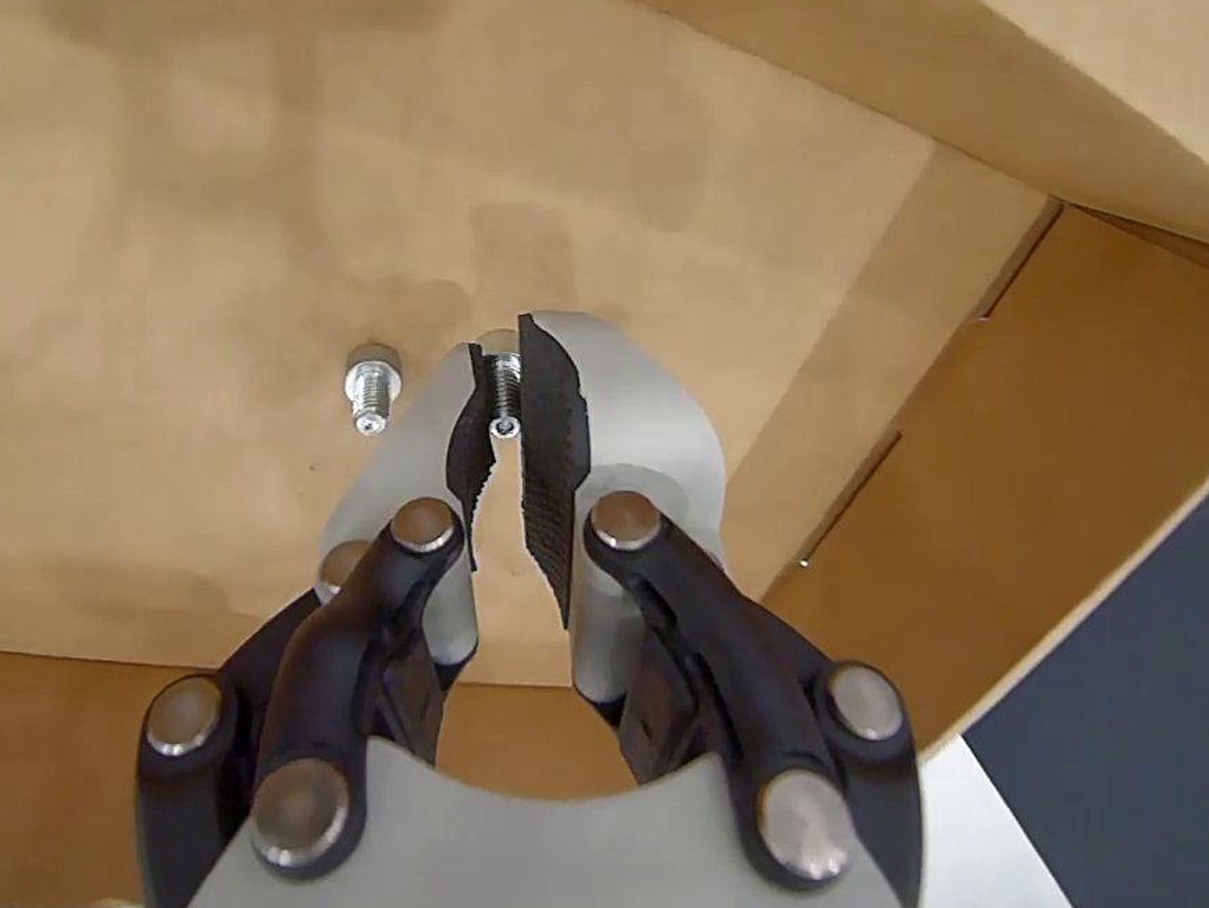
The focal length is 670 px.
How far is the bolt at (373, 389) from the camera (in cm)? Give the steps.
Real size: about 1.9 cm
Edges: (373, 344), (373, 434)
Size in pixels = 434 - 344 = 90 px
Depth = focal length * real size / size in pixels = 670 * 1.9 / 90 = 14.1 cm
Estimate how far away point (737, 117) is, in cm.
13.6
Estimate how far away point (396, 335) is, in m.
0.149
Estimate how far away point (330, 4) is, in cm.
11.3
